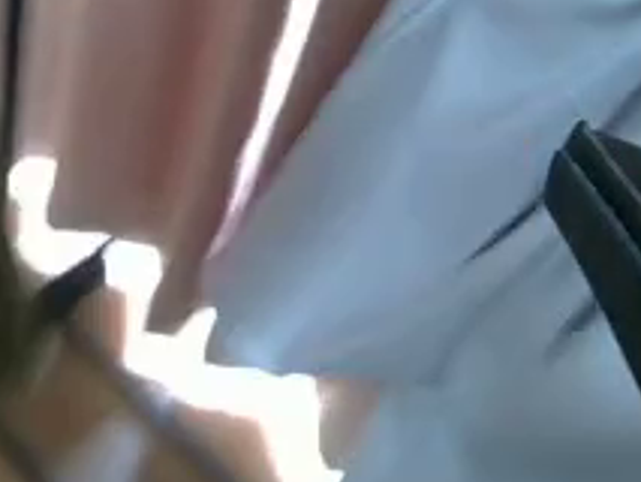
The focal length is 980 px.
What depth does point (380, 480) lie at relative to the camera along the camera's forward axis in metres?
0.56

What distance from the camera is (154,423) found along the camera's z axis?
1181 millimetres

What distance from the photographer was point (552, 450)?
0.41 metres

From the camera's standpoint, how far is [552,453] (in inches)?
15.97

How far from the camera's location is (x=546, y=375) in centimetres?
39.4

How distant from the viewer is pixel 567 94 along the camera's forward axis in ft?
1.23
